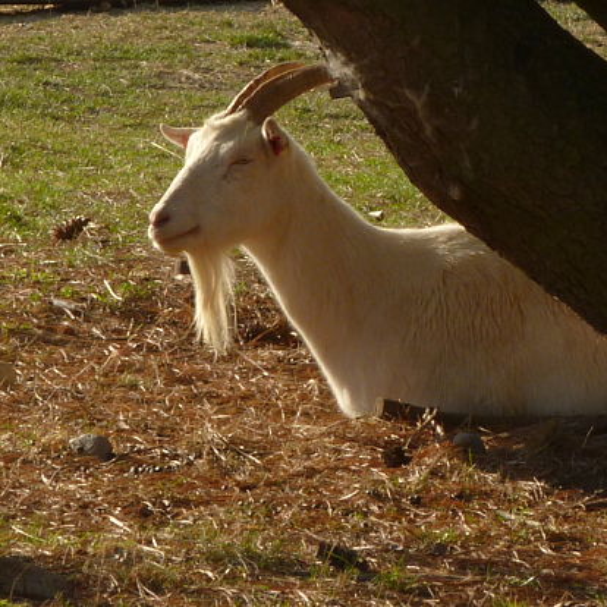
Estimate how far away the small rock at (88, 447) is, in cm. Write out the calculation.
Opposite edges: (68, 443), (114, 454)
Actual size ≈ 17.6 cm
Size in the image = √((114 - 68)² + (454 - 443)²) = 47 px
Focal length ≈ 2930 px
Distance from the camera = focal length × actual size / size in the image = 2930 × 17.6 / 47 = 1097.2 cm
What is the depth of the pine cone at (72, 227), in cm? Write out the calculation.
Opposite edges: (54, 238), (91, 219)
Actual size ≈ 25.5 cm
Size in the image = √((91 - 54)² + (238 - 219)²) = 42 px
Distance from the camera = focal length × actual size / size in the image = 2930 × 25.5 / 42 = 1778.9 cm
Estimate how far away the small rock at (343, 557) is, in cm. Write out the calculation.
Opposite edges: (316, 552), (369, 565)
Actual size ≈ 16.0 cm
Size in the image = √((369 - 316)² + (565 - 552)²) = 55 px
Distance from the camera = focal length × actual size / size in the image = 2930 × 16.0 / 55 = 852.4 cm
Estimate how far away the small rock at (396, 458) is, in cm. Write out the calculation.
Opposite edges: (381, 456), (412, 456)
Actual size ≈ 11.8 cm
Size in the image = 412 - 381 = 31 px
Distance from the camera = focal length × actual size / size in the image = 2930 × 11.8 / 31 = 1115.3 cm
